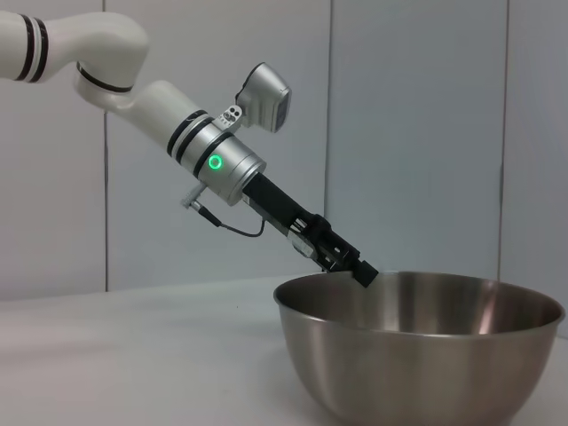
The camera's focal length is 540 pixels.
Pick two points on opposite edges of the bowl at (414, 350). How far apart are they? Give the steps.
Real size ~ 18.4 cm
Edge pixels: (287, 349), (550, 349)
Size in the image = 550 - 287 = 263 px
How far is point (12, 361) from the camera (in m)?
0.539
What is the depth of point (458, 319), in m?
0.492
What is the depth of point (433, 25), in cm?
77.6
